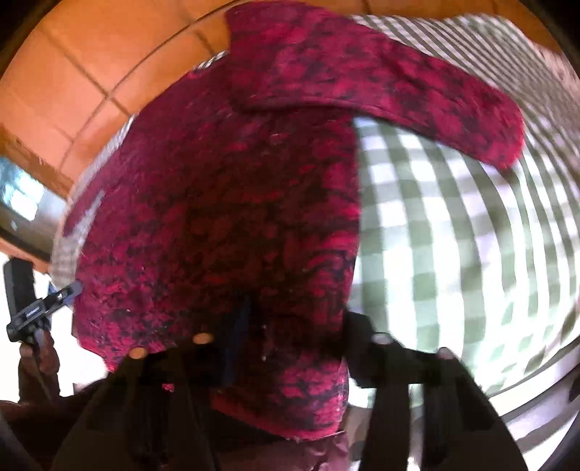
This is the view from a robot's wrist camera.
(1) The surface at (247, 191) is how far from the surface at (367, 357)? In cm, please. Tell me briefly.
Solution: About 10.8 cm.
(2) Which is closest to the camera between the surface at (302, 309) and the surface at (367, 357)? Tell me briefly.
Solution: Closer: the surface at (367, 357)
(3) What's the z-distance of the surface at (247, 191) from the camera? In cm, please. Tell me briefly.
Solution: Looks like 13.0 cm.
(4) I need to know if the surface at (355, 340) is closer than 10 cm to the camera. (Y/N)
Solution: Y
